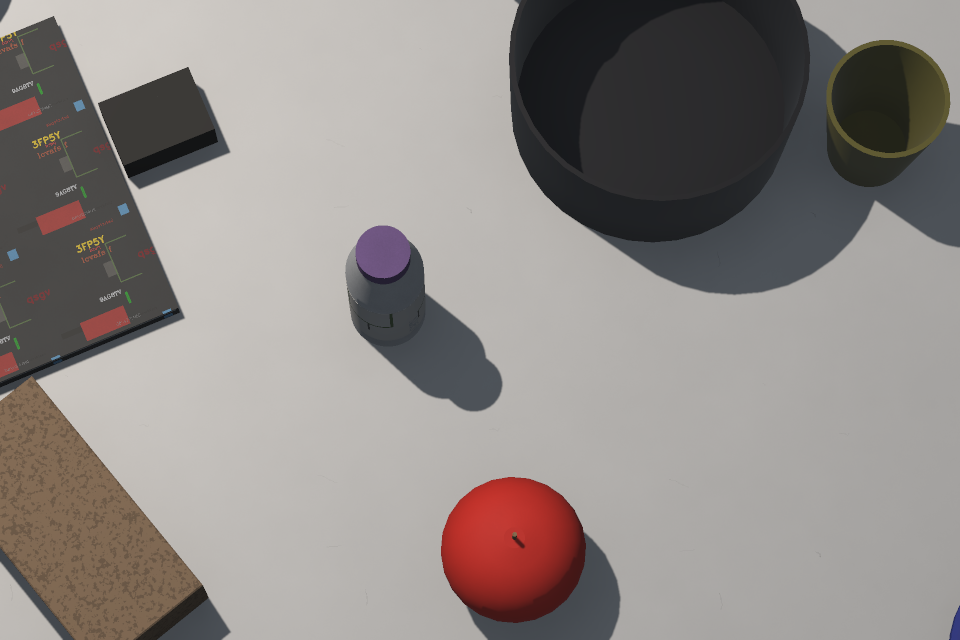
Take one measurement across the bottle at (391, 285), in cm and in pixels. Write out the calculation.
Physical size ≈ 4.3 cm
Endpoints: (347, 288), (424, 283)
Size in the image = √((424 − 347)² + (288 − 283)²) = 77 px
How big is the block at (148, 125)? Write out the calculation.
Physical size ≈ 5.6 cm
Endpoints: (113, 140), (203, 104)
Size in the image = √((203 − 113)² + (140 − 104)²) = 97 px
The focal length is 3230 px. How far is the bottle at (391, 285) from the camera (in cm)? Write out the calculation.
Distance = focal length × physical size / size in the image = 3230 × 4.3 / 77 = 180.4 cm
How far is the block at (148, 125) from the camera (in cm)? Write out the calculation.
Distance = focal length × physical size / size in the image = 3230 × 5.6 / 97 = 186.5 cm
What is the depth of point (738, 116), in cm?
190.7
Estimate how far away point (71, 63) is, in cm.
190.5
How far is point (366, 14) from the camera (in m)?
1.93
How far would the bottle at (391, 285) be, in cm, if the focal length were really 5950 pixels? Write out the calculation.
Distance = focal length × physical size / size in the image = 5950 × 4.3 / 77 = 332.3 cm
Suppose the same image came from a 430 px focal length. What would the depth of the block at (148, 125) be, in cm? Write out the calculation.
Distance = focal length × physical size / size in the image = 430 × 5.6 / 97 = 24.8 cm
